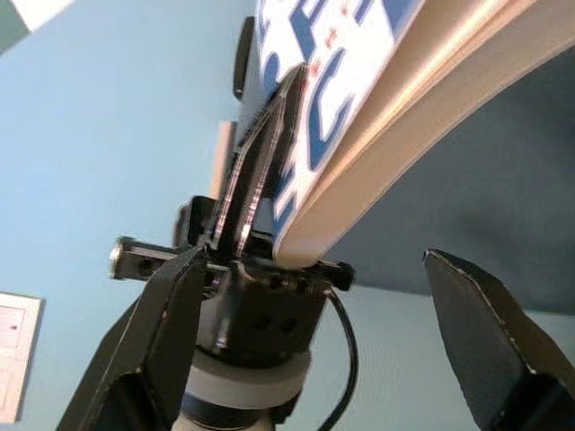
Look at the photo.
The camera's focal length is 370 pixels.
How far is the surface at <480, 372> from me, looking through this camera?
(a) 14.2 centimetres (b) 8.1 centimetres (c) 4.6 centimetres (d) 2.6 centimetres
(b)
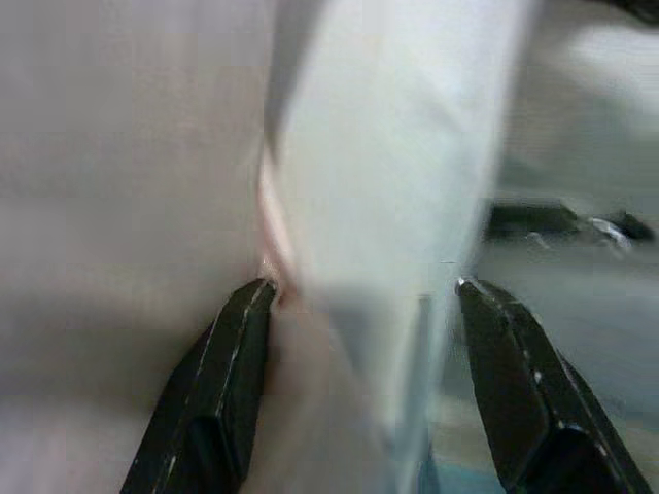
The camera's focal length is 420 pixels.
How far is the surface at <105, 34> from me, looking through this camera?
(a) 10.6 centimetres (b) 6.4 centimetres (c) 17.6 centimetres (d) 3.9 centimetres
(b)
